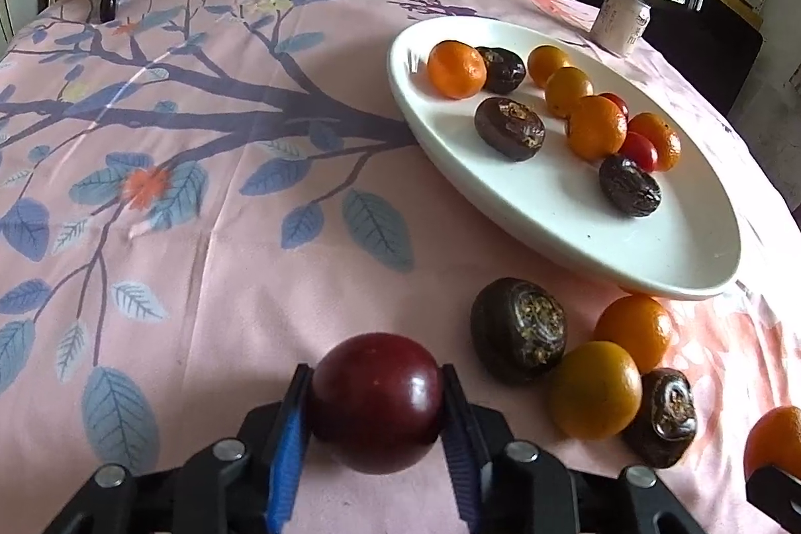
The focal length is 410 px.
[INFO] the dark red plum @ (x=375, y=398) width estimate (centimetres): 4
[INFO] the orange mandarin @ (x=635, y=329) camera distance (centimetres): 14
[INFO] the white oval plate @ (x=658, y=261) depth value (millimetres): 189
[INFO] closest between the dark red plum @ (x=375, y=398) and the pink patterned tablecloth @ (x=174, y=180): dark red plum
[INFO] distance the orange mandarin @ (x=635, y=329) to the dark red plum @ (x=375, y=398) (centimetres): 11
